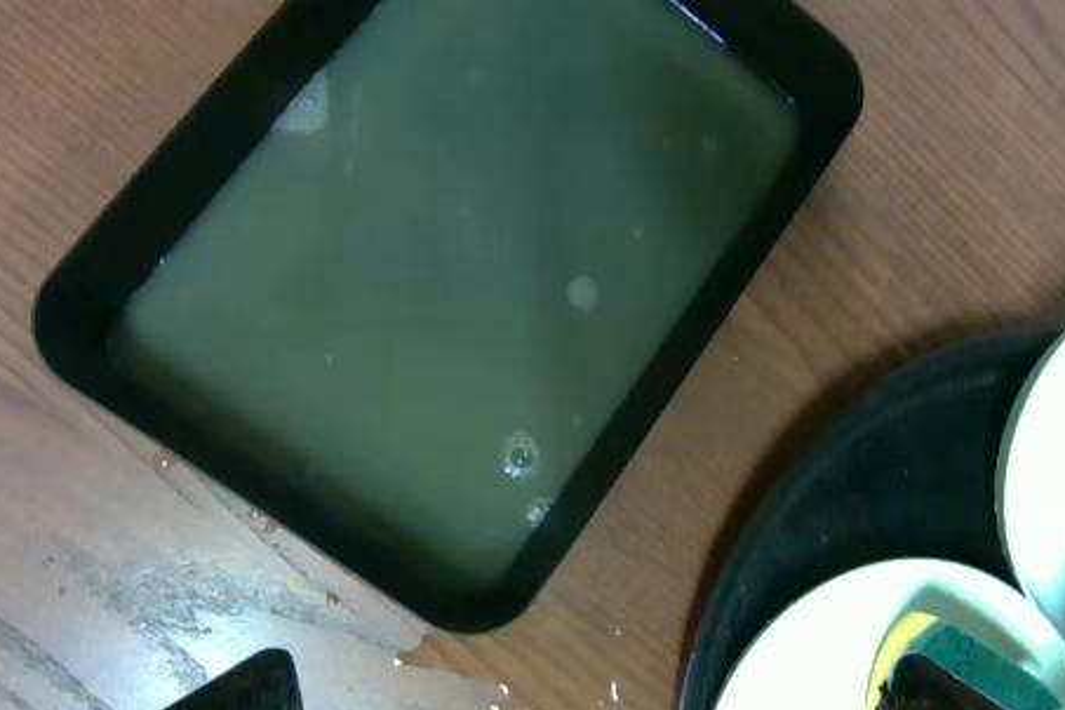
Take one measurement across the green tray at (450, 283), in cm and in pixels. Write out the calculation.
Real size ≈ 19.0 cm
Opposite edges: (234, 61), (689, 366)
Apparent size = sqrt((689 - 234)^2 + (366 - 61)^2) = 548 px
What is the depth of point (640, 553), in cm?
31.1
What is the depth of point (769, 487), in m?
0.322
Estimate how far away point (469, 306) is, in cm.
30.0
